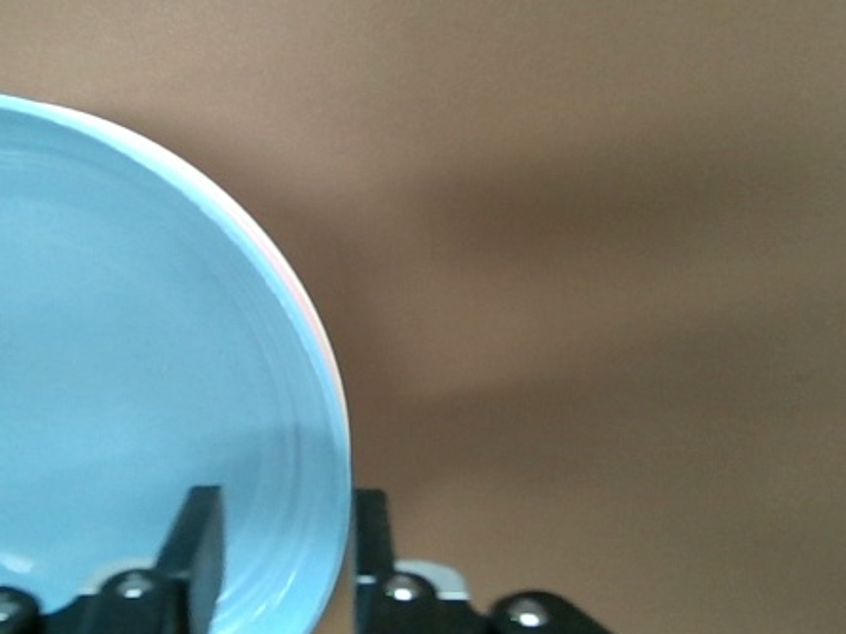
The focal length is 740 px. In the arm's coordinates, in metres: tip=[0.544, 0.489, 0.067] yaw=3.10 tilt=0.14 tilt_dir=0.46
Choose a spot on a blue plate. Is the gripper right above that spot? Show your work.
Blue plate: pixel (12, 331)
Where the gripper would land: (317, 450)
Error right in the image ≈ -0.100 m
Error up in the image ≈ 0.028 m
Image right, in the arm's axes = (cos(yaw), sin(yaw)) = (cos(3.10), sin(3.10)) = (-0.999, 0.042)
Image up, in the arm's axes = (-sin(yaw), cos(yaw)) = (-0.042, -0.999)
Move = error right × image right + error up × image up = -0.100 × (-0.999, 0.042) + 0.028 × (-0.042, -0.999) = (0.099, -0.032) m
Goal = tip + move = (0.544, 0.489) + (0.099, -0.032) = (0.643, 0.457) m
Length of the move = √(0.099² + (-0.032)²) = 0.104 m
Lined up (within 0.02 m)? 0.104 ≥ 0.02, so no
